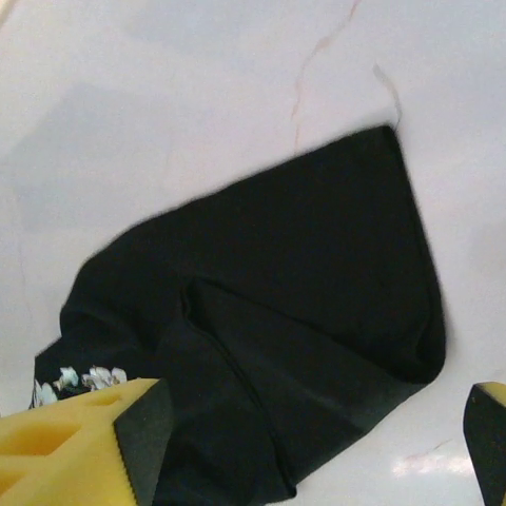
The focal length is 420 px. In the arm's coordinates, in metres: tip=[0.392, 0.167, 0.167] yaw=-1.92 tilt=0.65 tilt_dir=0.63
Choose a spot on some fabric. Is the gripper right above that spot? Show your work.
Fabric: pixel (279, 295)
Where the gripper would land: (465, 288)
Error right in the picture ≈ -0.117 m
Error up in the picture ≈ -0.017 m
Picture right, in the arm's axes = (cos(yaw), sin(yaw)) = (cos(-1.92), sin(-1.92)) = (-0.342, -0.940)
Picture up, in the arm's axes = (-sin(yaw), cos(yaw)) = (0.940, -0.342)
Move = error right · picture right + error up · picture up = -0.117 · (-0.342, -0.940) + (-0.017) · (0.940, -0.342) = (0.024, 0.116) m
New position = tip + move = (0.392, 0.167) + (0.024, 0.116) = (0.416, 0.283) m
Distance to move = √(0.024² + 0.116²) = 0.118 m
Lined up (within 0.02 m)? 0.118 ≥ 0.02, so no
